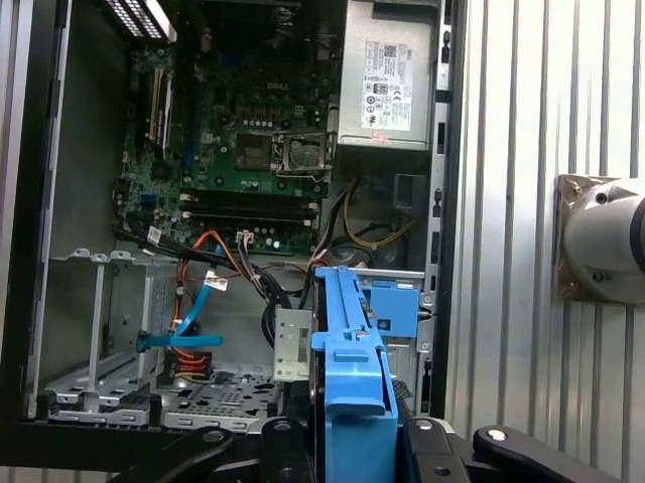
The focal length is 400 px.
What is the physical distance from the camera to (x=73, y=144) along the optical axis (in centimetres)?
37.1

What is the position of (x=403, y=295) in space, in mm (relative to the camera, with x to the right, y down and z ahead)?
(68, 40, 325)

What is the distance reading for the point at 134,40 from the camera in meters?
0.474

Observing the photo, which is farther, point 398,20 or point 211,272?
point 211,272

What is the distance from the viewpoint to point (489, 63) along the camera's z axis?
51.2 cm

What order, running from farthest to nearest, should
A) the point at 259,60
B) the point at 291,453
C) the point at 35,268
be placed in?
the point at 259,60 → the point at 35,268 → the point at 291,453

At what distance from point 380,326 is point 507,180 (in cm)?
30.0

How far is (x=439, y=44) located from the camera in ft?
1.103

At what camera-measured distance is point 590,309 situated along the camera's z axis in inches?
19.77

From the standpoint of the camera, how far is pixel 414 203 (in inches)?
13.46

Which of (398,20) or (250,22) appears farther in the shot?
(250,22)

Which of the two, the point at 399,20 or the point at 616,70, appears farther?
the point at 616,70

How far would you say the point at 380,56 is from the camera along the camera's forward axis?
0.344 metres

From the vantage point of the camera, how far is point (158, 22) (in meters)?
0.439

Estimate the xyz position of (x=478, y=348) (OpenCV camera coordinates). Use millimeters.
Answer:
(197, 128, 497)

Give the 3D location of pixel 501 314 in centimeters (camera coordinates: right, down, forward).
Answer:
(22.7, 8.6, 49.9)

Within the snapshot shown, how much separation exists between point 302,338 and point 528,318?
32.4 cm

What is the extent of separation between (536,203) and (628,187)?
0.310 ft

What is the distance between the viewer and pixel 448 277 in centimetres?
32.4

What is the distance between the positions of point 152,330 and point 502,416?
1.393 feet

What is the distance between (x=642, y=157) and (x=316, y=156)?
0.422m

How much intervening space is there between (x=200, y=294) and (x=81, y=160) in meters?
0.176

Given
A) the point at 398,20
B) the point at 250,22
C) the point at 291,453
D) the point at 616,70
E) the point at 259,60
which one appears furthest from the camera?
the point at 616,70
